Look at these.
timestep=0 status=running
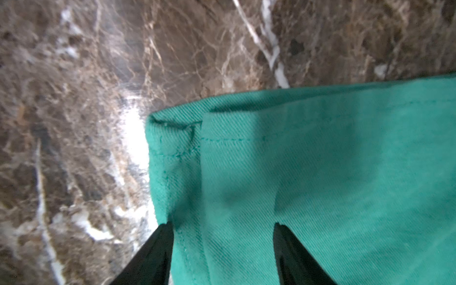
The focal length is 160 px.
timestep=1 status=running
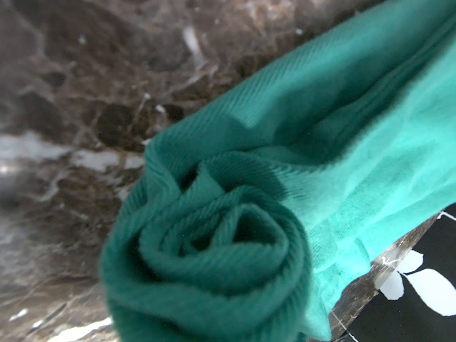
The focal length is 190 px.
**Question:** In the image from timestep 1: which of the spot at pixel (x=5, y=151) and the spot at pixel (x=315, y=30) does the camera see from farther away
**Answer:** The more distant is the spot at pixel (x=315, y=30).

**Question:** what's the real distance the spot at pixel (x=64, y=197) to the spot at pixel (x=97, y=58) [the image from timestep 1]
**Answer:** Roughly 0.041 m in a straight line.

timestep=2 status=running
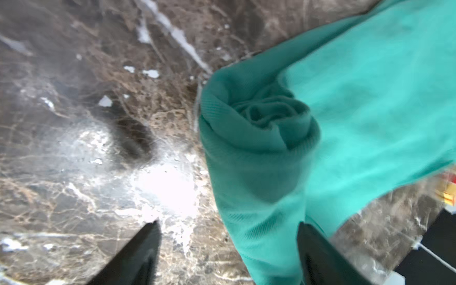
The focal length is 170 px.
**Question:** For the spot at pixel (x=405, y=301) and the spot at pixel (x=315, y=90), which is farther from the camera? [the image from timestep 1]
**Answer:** The farther one is the spot at pixel (x=405, y=301).

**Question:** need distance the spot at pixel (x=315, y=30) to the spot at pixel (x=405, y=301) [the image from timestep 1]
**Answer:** Looks like 0.684 m.

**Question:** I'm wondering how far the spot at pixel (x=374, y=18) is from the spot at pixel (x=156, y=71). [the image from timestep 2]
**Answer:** About 0.182 m, straight-line.

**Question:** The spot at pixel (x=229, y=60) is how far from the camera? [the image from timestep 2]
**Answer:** About 0.123 m.

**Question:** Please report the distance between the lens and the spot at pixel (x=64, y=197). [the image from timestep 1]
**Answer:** The camera is 0.057 m from the spot at pixel (x=64, y=197).

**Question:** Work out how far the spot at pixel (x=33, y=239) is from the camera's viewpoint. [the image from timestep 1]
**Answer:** It's 0.058 m away.

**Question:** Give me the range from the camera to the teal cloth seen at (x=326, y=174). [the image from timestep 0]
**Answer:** Its depth is about 0.106 m.

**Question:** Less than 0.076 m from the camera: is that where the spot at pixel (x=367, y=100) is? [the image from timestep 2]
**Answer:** no

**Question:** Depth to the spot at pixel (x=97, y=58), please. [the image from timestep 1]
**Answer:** It's 0.048 m away.

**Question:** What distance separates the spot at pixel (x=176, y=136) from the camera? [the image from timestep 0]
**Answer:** It's about 0.088 m away.

